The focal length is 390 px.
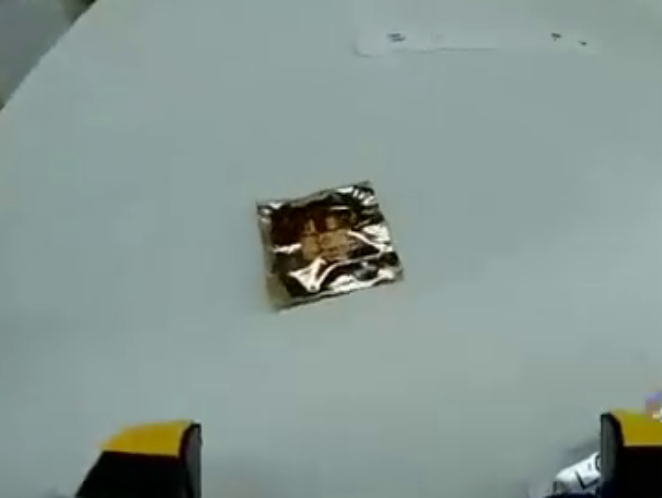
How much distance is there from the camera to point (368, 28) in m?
0.343

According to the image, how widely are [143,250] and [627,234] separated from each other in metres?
0.285

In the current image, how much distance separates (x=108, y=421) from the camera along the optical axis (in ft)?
0.481

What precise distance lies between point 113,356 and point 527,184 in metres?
0.249

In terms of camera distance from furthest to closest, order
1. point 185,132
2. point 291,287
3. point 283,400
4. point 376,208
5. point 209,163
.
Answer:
1. point 185,132
2. point 209,163
3. point 376,208
4. point 291,287
5. point 283,400

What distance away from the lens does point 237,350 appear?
0.544 feet

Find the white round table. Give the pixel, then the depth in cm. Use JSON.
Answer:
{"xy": [490, 152], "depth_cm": 23.0}

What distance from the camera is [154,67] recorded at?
0.328 meters

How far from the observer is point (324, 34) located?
339mm

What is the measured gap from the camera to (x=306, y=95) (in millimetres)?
273

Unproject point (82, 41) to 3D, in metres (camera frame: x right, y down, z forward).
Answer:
(-0.374, -0.290, 0.422)

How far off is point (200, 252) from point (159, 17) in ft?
1.367

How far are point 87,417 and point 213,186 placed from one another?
147 millimetres

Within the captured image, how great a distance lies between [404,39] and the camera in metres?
0.327

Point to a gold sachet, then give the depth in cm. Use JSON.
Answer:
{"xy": [328, 245], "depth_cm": 19.4}

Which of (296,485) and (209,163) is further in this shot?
(209,163)

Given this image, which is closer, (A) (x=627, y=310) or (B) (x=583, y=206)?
(A) (x=627, y=310)

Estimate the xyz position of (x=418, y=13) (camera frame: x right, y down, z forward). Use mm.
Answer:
(89, -260, 368)

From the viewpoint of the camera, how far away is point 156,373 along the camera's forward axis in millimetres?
160
